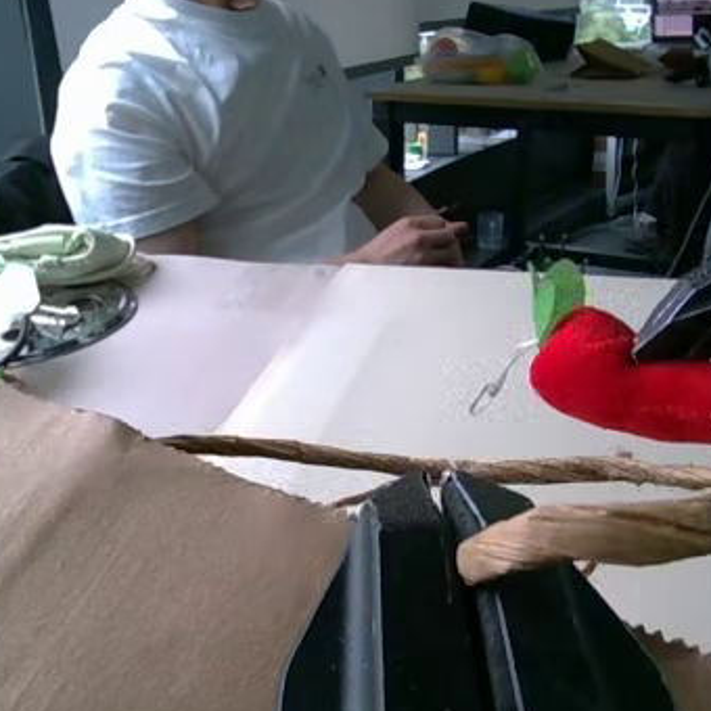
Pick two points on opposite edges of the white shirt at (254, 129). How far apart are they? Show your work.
True size ≈ 37.6 cm
Edges: (59, 98), (386, 150)
Apparent size = √((386 − 59)² + (150 − 98)²) = 331 px
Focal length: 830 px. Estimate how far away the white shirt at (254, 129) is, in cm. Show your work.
Depth = focal length × true size / apparent size = 830 × 37.6 / 331 = 94.3 cm
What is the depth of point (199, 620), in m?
0.11
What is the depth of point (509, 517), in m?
0.08
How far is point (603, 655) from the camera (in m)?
0.07
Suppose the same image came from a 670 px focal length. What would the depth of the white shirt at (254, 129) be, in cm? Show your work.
Depth = focal length × true size / apparent size = 670 × 37.6 / 331 = 76.1 cm
